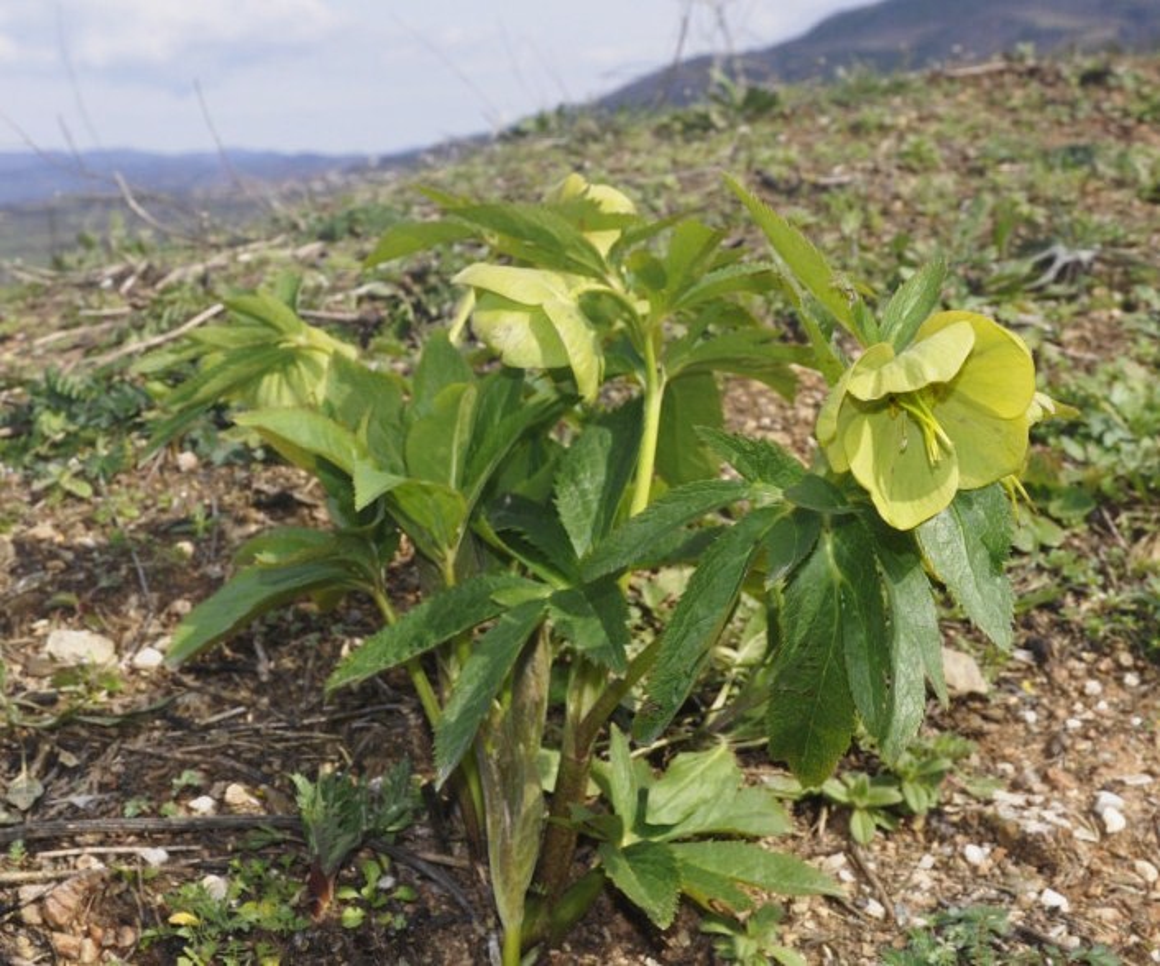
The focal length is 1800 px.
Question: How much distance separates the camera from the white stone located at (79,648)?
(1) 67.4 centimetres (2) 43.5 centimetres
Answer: (1)

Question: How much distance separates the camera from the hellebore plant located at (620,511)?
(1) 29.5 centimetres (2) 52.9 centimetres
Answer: (2)

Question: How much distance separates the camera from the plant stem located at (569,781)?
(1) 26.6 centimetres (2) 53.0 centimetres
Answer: (2)

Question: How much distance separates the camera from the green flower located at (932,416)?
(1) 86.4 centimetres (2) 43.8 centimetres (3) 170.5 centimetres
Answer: (2)

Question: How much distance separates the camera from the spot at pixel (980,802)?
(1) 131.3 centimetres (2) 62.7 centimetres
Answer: (2)

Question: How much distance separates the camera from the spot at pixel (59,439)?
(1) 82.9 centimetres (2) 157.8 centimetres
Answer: (1)

